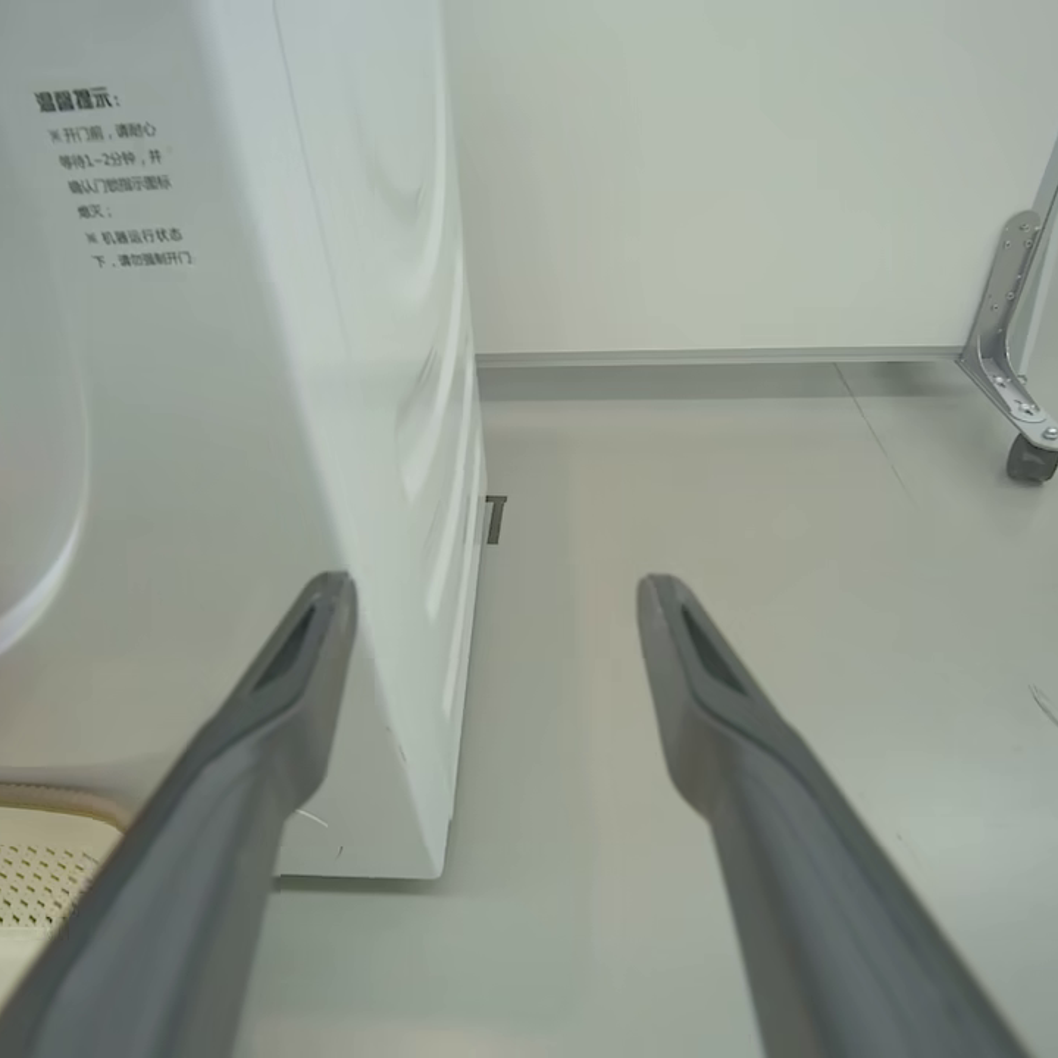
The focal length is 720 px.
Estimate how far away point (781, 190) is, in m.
0.717
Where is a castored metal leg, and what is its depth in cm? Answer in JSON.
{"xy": [1039, 445], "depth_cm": 69.7}
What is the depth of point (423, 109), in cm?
43.0
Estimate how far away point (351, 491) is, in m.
0.275
